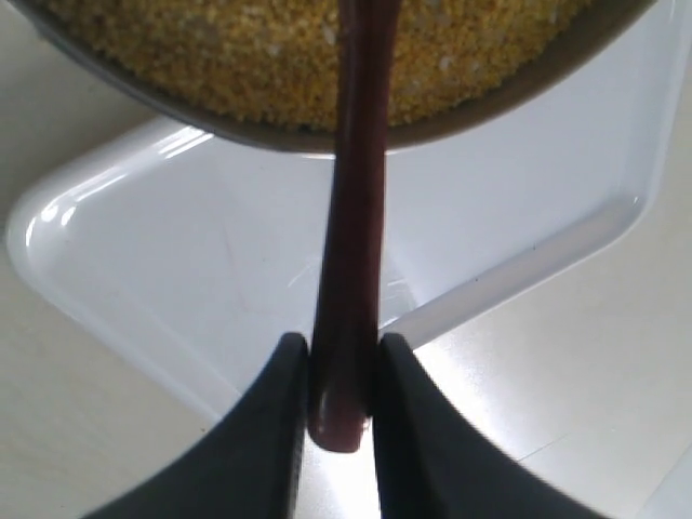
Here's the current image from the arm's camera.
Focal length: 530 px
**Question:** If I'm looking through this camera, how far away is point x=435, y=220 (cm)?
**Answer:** 24.7 cm

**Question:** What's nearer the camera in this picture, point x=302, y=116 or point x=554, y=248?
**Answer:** point x=302, y=116

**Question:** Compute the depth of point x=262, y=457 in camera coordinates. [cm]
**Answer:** 7.2 cm

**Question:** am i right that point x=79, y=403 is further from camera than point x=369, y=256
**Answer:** yep

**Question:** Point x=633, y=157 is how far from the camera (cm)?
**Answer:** 27.3 cm

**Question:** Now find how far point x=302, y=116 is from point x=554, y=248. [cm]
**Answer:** 23.2 cm

